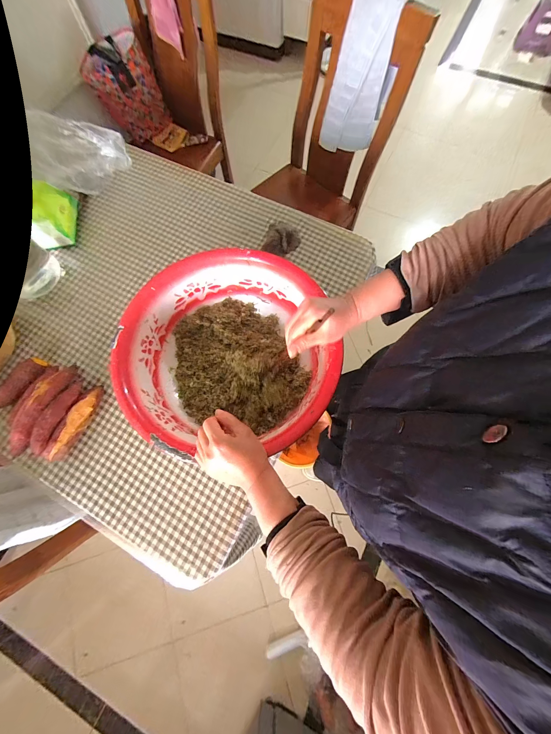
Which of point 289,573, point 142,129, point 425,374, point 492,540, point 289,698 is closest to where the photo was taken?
point 492,540

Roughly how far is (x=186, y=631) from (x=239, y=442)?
1.30 m

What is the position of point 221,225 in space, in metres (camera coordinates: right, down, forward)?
(-0.143, -0.376, 0.689)

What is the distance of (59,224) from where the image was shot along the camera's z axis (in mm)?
622

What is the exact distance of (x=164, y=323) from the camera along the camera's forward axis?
1.779 feet

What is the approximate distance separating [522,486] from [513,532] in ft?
0.07

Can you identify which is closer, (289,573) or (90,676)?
(289,573)

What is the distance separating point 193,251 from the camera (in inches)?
26.19

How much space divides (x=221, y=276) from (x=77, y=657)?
5.546ft

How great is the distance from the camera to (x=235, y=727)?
103.1 cm

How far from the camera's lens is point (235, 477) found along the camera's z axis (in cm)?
36.3

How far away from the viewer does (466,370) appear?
7.70 inches

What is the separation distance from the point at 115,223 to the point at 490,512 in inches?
35.74

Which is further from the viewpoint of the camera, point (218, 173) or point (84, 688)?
point (218, 173)

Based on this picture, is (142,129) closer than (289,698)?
No

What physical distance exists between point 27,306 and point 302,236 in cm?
69.6

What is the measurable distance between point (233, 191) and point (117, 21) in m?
1.18

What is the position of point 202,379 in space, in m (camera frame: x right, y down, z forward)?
(-0.148, 0.026, 0.525)

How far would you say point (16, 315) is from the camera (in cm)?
62.3

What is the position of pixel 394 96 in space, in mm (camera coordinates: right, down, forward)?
(411, -934, 896)

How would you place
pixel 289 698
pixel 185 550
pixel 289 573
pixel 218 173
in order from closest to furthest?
pixel 289 573, pixel 185 550, pixel 289 698, pixel 218 173

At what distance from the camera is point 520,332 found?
0.17m

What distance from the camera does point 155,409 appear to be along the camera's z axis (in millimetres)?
466
